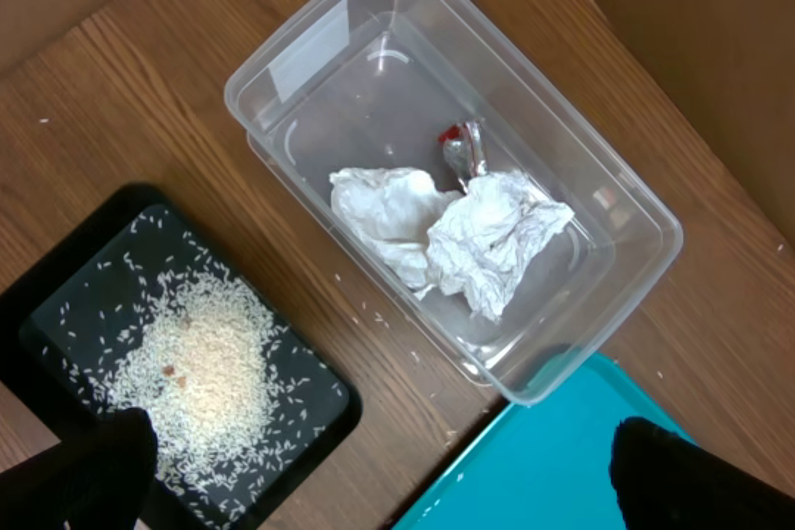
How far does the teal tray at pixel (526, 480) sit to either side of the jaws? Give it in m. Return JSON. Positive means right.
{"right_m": 0.127}
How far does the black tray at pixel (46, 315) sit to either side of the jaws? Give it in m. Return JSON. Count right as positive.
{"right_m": -0.288}
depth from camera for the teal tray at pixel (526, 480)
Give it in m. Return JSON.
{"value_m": 0.429}
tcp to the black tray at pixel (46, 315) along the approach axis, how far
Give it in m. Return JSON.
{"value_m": 0.271}
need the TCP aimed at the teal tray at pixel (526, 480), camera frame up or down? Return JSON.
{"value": "down"}
